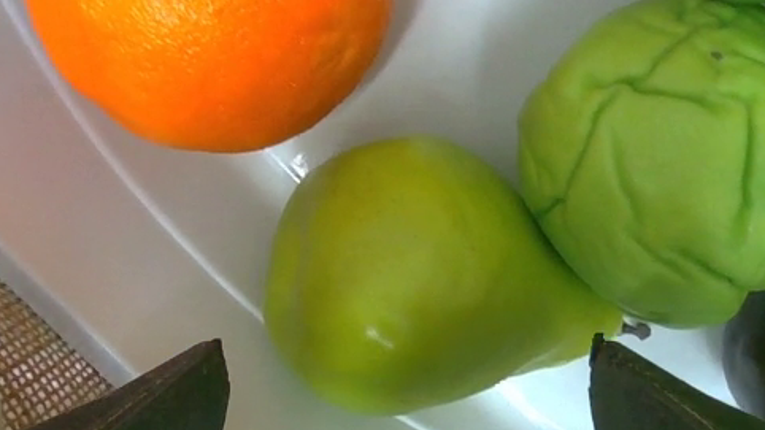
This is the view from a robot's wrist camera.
how much left or right till im lined up with the white tray at (138, 227)
Tell me briefly. Roughly 6.8 cm left for the white tray at (138, 227).
how much left or right till im lined up with the pear at (367, 302)
Tell me briefly. Roughly 0.8 cm left for the pear at (367, 302).
How much more forward travel do the fingers need to be level with the white tray at (138, 227)? Tell me briefly. That'd be 4.0 cm.
How far does the arm still need to advance before the fingertips are even with the pear at (367, 302)? Tell me briefly. 0.7 cm more.
